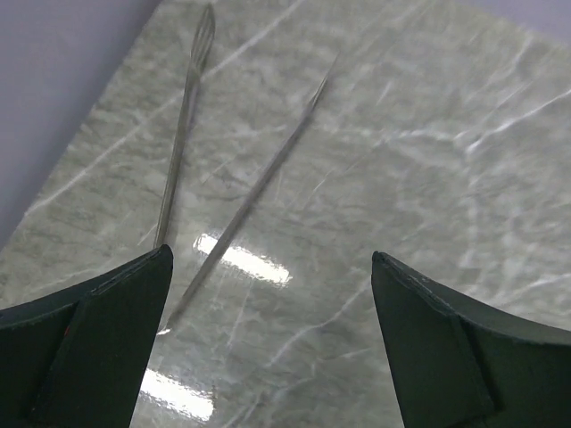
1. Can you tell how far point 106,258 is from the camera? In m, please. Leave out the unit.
0.275
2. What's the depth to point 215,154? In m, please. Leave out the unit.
0.300
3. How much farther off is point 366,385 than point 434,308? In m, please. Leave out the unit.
0.182
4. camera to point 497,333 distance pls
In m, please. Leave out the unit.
0.065
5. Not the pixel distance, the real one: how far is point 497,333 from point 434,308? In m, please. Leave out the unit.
0.022
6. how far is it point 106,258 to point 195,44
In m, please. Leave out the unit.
0.208
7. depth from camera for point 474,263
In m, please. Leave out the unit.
0.296
